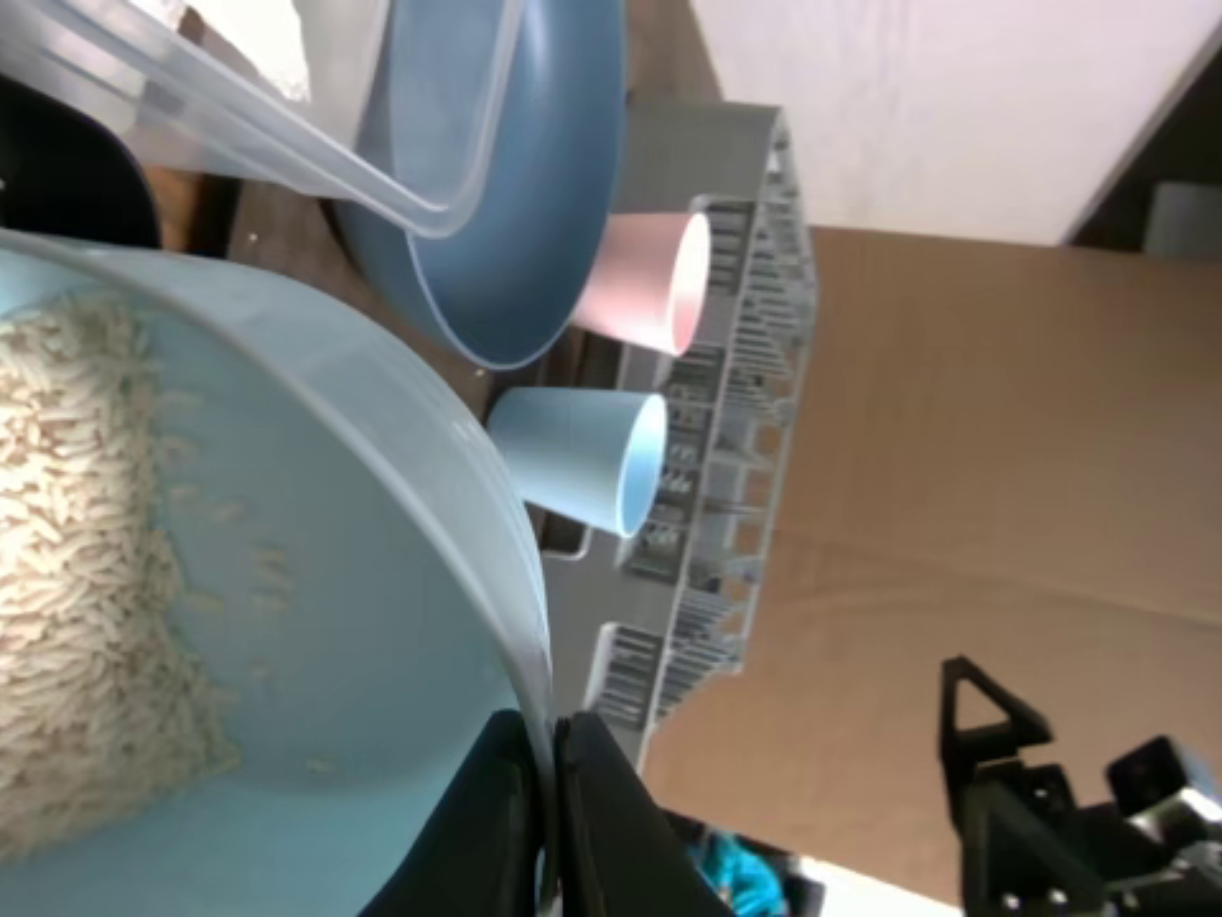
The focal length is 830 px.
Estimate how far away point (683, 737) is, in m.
1.139
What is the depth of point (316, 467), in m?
0.123
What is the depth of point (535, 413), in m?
0.430
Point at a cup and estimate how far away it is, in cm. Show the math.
Position in the image: (576, 436)
Opposite edges: (571, 517), (579, 390)
Span in pixels = √((579 - 571)² + (517 - 390)²) = 127 px
Actual span ≈ 6.5 cm
Depth = focal length · actual span / span in pixels = 830 · 6.5 / 127 = 42.5 cm
